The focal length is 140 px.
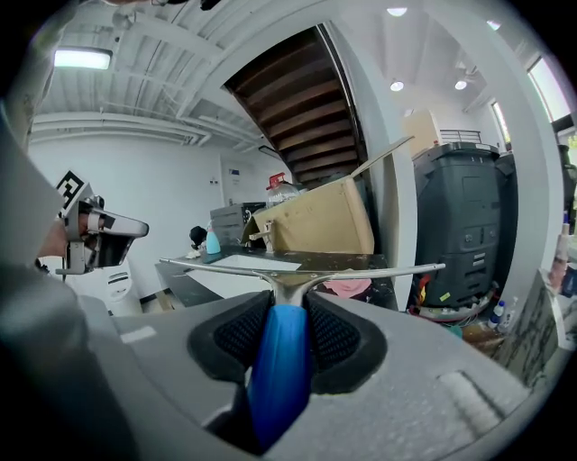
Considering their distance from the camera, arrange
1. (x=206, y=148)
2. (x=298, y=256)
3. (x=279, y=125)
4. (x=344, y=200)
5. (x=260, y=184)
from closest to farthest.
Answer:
(x=344, y=200) → (x=298, y=256) → (x=279, y=125) → (x=206, y=148) → (x=260, y=184)

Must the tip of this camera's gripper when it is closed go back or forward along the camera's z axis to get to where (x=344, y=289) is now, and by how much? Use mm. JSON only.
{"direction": "forward", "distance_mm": 177}

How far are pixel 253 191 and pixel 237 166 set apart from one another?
0.69 meters

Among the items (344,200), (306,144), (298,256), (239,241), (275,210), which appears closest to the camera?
(344,200)

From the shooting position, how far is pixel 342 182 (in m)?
0.44

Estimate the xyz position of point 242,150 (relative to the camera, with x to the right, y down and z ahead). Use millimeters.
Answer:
(-1060, -1717, 2751)

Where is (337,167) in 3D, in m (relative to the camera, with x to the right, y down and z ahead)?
(0.820, -1.017, 2.170)

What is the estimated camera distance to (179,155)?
1764 millimetres

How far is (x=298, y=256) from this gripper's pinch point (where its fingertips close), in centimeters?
47.6

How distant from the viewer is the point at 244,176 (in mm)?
2928

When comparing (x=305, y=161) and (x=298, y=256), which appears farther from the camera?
(x=305, y=161)

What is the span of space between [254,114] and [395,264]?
7.233 ft

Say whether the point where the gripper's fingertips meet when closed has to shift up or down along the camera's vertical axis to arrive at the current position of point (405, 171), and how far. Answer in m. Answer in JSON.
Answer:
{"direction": "up", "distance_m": 0.314}

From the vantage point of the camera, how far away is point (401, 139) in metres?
0.31

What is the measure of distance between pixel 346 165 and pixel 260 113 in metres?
1.56

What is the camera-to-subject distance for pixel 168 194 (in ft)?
5.53

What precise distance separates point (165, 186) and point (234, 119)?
159.5cm

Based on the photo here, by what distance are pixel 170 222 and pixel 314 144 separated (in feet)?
8.38

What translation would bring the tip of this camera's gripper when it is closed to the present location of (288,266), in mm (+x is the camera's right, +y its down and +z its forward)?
(3, 92, 373)

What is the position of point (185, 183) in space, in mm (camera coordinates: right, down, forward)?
(-1755, -732, 1897)

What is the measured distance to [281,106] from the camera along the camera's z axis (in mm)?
1384

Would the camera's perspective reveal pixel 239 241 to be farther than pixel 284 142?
No

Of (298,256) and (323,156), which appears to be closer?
(298,256)

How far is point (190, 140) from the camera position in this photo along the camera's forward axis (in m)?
1.77

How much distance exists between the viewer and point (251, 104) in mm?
1352

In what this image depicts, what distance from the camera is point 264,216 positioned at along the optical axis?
0.70 meters

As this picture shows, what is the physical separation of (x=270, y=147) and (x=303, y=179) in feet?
3.73
